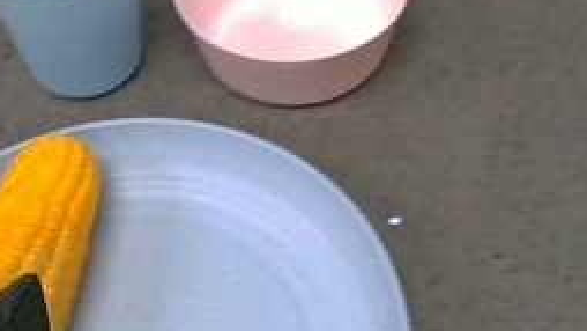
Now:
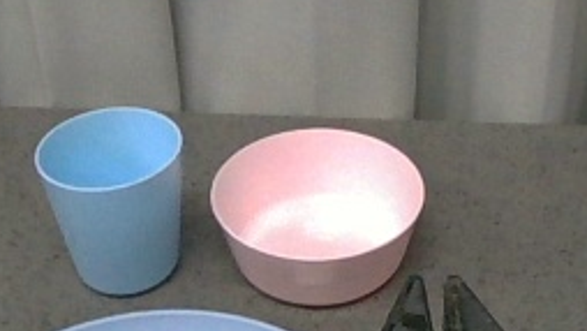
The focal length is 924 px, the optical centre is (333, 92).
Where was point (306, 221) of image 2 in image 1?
[279, 11]
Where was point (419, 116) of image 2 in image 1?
out of view
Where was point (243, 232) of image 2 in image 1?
[210, 28]
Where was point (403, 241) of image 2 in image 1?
[386, 37]
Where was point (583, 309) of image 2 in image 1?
[577, 104]
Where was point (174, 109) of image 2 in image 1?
out of view
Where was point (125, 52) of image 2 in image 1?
out of view
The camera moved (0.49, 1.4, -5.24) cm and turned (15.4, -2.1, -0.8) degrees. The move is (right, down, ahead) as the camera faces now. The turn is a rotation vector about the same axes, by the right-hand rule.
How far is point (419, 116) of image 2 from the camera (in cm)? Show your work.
Match in image 1: out of view, so can't triangulate
Depth ~ 70.2 cm
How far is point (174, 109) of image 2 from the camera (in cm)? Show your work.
Match in image 1: out of view, so can't triangulate
Depth ~ 69.3 cm
